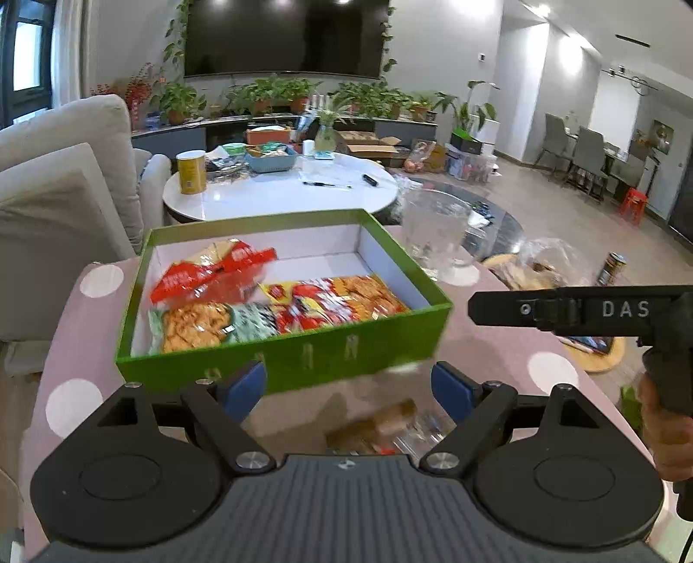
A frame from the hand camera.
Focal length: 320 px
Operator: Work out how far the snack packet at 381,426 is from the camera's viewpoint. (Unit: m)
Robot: 0.233 metres
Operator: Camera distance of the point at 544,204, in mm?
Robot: 2755 millimetres
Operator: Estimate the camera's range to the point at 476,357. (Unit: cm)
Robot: 32.3 centimetres
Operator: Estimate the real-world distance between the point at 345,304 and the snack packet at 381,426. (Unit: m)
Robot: 0.119 metres
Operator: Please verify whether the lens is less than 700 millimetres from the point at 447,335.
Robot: Yes
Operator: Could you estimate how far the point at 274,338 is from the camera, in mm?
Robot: 227 millimetres
